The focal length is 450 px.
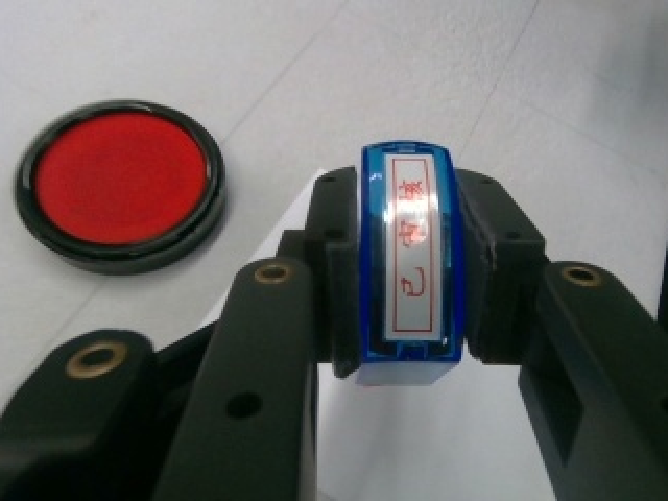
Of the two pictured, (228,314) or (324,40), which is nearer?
(228,314)

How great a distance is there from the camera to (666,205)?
213 mm

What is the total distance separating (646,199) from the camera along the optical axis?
0.697 ft

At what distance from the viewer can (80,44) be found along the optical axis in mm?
207

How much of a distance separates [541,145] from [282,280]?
188 millimetres

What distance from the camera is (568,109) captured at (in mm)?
231

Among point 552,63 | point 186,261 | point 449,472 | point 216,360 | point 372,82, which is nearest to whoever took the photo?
point 216,360

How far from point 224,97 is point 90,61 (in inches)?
2.30

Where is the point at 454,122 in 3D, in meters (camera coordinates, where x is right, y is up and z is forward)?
(0.059, 0.063, 0.217)

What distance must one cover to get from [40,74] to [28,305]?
0.10 metres

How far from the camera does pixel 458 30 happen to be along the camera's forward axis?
0.806ft

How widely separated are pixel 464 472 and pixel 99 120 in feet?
0.60

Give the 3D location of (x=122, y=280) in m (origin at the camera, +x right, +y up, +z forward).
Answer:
(-0.074, -0.011, 0.166)

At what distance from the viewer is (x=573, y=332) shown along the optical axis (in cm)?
6.4

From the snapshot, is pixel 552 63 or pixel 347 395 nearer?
pixel 347 395

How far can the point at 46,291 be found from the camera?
0.529ft

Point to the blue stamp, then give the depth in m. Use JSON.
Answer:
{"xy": [410, 259], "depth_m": 0.097}

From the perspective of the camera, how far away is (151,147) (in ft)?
0.58
